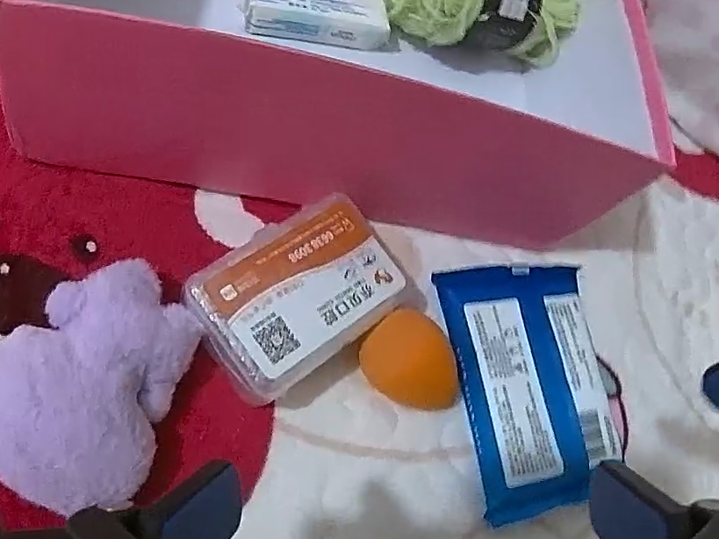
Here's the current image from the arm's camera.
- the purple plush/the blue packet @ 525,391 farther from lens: the blue packet
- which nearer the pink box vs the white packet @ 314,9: the pink box
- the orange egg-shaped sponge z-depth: 27.9 centimeters
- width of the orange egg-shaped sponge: 3.8 centimeters
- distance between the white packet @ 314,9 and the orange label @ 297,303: 16.6 centimeters
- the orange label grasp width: 5.9 centimeters
